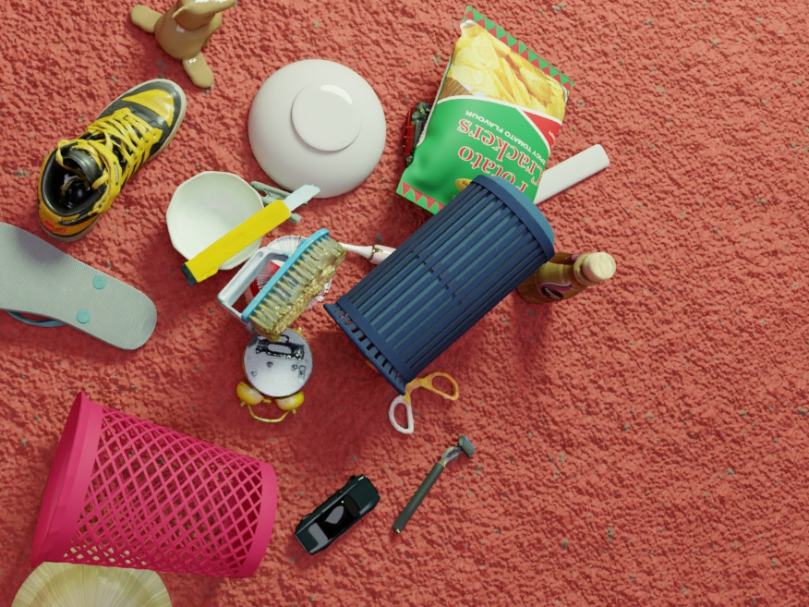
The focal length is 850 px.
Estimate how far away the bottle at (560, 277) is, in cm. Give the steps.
Opposite edges: (521, 297), (610, 254)
Real size parallel to the image plane ≈ 12.0 cm
Size in pixels = √((610 − 521)² + (297 − 254)²) = 99 px
Distance from the camera = focal length × real size / size in pixels = 850 × 12.0 / 99 = 103.0 cm
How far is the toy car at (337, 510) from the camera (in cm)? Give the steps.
Opposite edges: (301, 545), (372, 484)
Real size parallel to the image plane ≈ 11.2 cm
Size in pixels = √((372 − 301)² + (545 − 484)²) = 94 px
Distance from the camera = focal length × real size / size in pixels = 850 × 11.2 / 94 = 101.3 cm
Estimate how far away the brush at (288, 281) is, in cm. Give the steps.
Opposite edges: (237, 318), (329, 231)
Real size parallel to the image plane ≈ 13.5 cm
Size in pixels = √((329 − 237)² + (318 − 231)²) = 127 px
Distance from the camera = focal length × real size / size in pixels = 850 × 13.5 / 127 = 90.4 cm
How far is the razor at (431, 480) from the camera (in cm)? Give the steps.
Opposite edges: (471, 442), (392, 527)
Real size parallel to the image plane ≈ 14.3 cm
Size in pixels = √((471 − 392)² + (527 − 442)²) = 116 px
Distance from the camera = focal length × real size / size in pixels = 850 × 14.3 / 116 = 104.8 cm
